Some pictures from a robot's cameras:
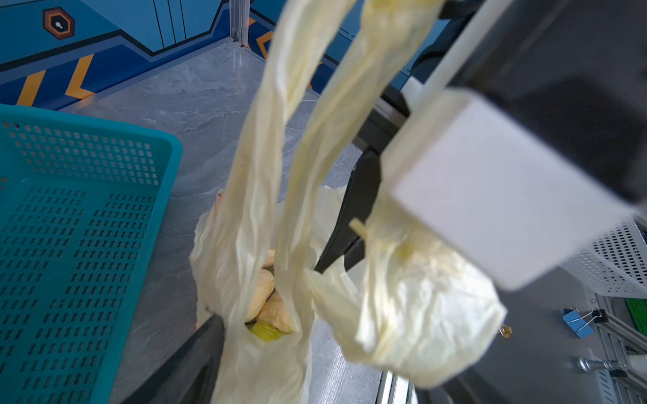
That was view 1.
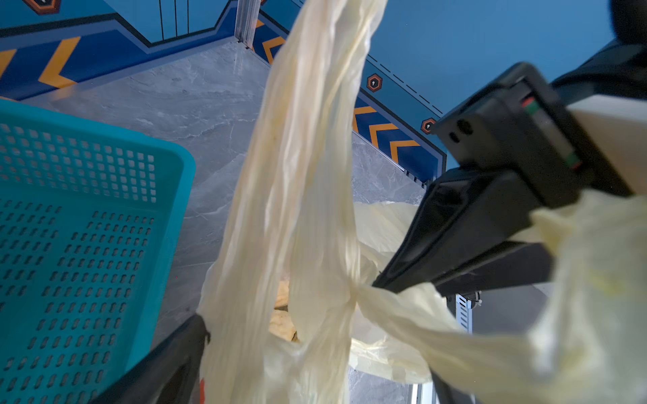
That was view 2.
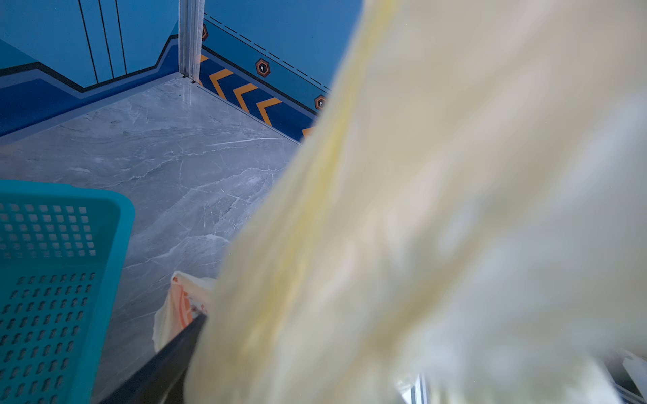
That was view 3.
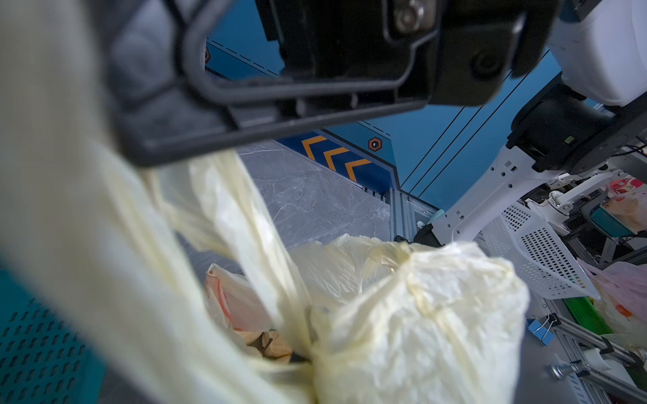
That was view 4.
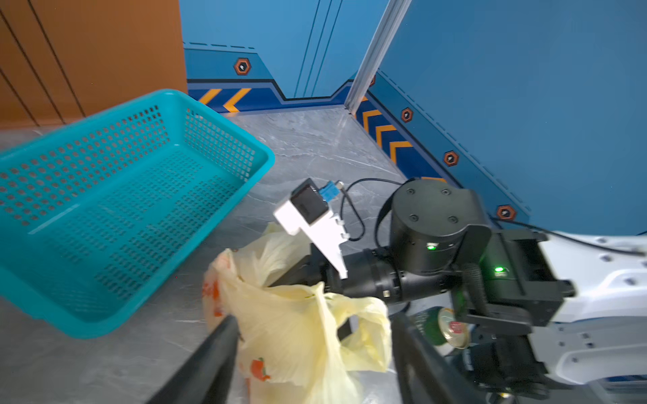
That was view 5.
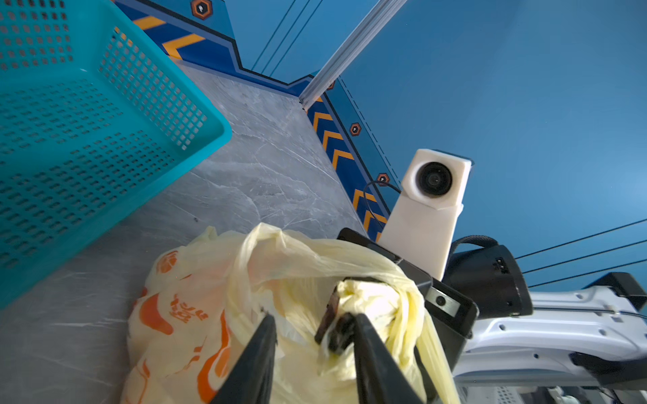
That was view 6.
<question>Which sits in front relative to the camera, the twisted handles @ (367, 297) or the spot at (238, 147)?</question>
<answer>the twisted handles @ (367, 297)</answer>
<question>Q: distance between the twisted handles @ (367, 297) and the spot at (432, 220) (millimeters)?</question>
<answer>87 millimeters</answer>
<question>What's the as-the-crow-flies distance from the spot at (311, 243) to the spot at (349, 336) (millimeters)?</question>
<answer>53 millimeters</answer>
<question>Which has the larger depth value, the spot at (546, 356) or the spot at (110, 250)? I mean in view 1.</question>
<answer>the spot at (546, 356)</answer>
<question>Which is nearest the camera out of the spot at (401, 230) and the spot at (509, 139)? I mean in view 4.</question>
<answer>the spot at (509, 139)</answer>
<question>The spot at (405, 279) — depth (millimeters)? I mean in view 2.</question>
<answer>112 millimeters</answer>
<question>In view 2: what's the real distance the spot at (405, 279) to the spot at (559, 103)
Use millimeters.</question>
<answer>92 millimeters</answer>
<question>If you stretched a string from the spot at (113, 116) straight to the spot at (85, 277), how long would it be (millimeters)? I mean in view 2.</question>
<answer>253 millimeters</answer>
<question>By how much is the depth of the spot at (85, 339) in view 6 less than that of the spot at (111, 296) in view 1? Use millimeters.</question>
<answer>66 millimeters</answer>
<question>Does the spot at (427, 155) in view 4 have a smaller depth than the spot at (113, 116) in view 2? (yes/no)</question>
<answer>no</answer>
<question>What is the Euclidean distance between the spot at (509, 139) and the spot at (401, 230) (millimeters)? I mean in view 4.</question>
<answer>368 millimeters</answer>
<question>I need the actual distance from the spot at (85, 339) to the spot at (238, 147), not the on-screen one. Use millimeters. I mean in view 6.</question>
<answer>379 millimeters</answer>
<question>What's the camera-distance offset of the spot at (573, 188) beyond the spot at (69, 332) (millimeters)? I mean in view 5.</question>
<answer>286 millimeters</answer>
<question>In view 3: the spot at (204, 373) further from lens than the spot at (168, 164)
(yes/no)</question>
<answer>no</answer>
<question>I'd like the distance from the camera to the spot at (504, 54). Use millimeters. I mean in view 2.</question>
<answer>500 millimeters</answer>
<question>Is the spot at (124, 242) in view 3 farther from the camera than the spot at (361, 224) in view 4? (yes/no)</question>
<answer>no</answer>
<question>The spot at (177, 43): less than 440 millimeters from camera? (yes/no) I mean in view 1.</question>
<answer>no</answer>
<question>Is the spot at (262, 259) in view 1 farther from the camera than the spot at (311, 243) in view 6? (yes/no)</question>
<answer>no</answer>
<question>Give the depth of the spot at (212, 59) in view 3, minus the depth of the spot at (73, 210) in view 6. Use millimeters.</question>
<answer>404 millimeters</answer>
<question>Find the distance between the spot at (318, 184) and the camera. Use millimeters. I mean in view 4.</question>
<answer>655 millimeters</answer>
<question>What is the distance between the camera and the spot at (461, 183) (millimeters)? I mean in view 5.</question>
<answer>679 millimeters</answer>
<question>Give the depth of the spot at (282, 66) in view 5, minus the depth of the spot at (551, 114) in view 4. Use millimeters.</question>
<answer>362 millimeters</answer>
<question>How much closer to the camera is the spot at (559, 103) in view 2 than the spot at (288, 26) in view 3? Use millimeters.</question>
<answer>499 millimeters</answer>
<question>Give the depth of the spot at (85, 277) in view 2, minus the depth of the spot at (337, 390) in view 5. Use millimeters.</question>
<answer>78 millimeters</answer>
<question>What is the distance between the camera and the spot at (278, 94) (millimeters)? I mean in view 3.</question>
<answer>694 millimeters</answer>
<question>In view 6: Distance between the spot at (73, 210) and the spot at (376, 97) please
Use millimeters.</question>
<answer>764 millimeters</answer>
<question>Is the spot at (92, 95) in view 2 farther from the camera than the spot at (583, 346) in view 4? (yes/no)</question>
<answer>no</answer>
